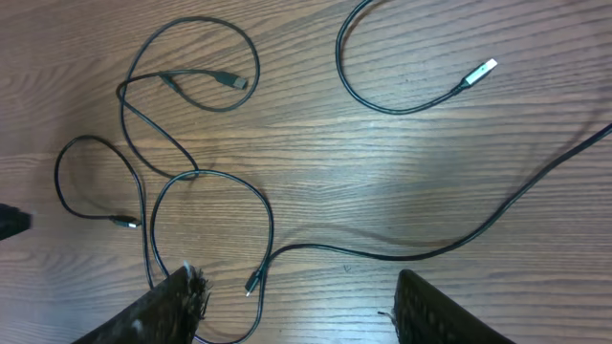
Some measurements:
what depth is the point at <596, 268> at Answer: about 10.9 in
What depth does the camera see the point at <188, 283> at? Answer: about 3.2 in
So how far away from us is the point at <119, 192> in this picture? Answer: about 17.2 in
How far does the point at <327, 200> lie from the point of view of this shot? Answer: about 13.6 in
the point at <280, 131> further than 9 in from cam Answer: yes
